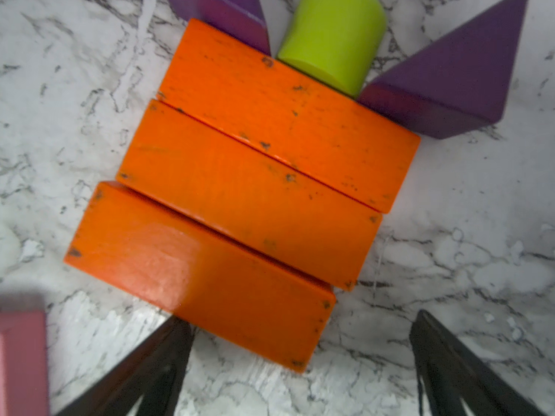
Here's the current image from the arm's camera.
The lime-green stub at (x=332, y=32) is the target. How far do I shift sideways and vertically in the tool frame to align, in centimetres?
Right: 0.8 cm and up: 9.4 cm.
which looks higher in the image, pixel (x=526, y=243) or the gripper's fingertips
Pixel (x=526, y=243).
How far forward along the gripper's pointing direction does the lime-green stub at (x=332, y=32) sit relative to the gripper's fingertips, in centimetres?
Approximately 3.5 cm.
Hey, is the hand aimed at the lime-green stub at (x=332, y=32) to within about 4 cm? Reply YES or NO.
NO.
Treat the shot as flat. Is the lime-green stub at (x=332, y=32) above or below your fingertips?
Above.
